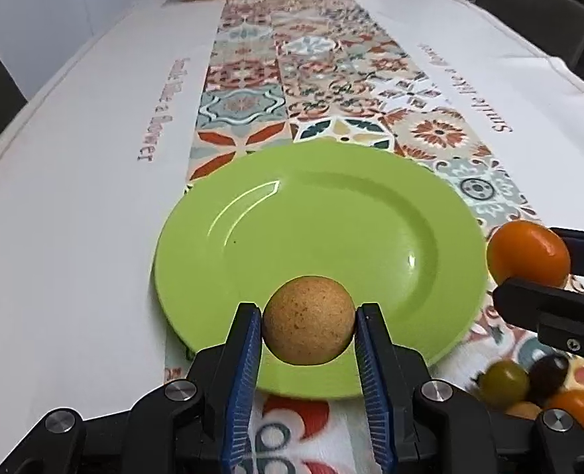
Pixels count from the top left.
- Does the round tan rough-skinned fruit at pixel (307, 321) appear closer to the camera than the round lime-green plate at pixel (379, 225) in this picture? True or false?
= true
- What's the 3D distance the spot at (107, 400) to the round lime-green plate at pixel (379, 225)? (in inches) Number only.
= 8.4
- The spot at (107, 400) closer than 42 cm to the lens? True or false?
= true
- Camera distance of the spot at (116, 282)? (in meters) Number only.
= 0.267
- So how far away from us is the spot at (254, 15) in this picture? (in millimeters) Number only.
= 712
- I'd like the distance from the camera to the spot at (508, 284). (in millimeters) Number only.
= 123
